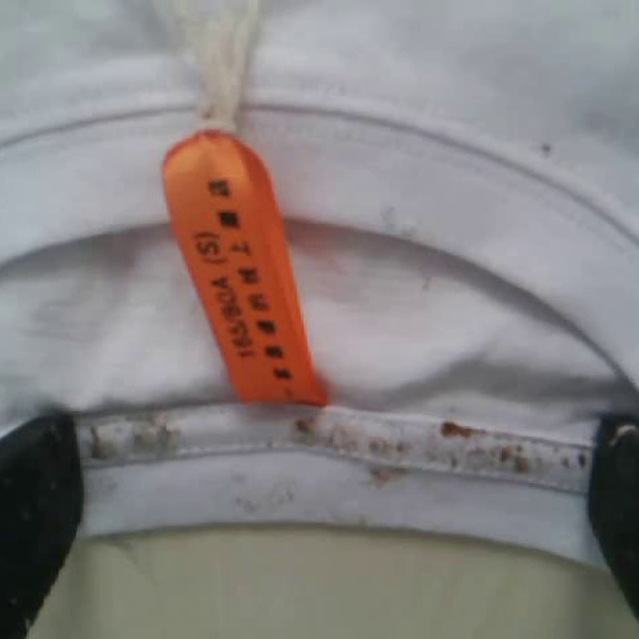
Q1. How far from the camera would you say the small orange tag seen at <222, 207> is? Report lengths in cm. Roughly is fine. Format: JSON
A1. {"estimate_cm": 9}

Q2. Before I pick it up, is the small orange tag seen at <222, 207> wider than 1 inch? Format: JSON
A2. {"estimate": false}

